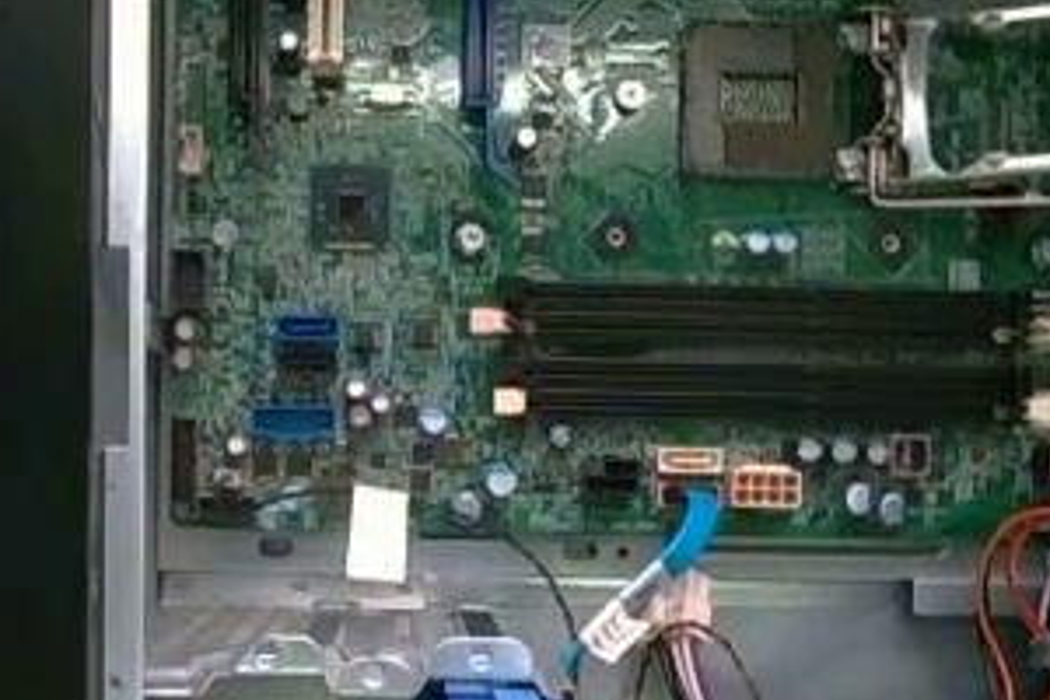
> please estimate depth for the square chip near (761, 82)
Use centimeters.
38.0cm
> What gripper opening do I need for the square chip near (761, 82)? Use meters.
0.041m
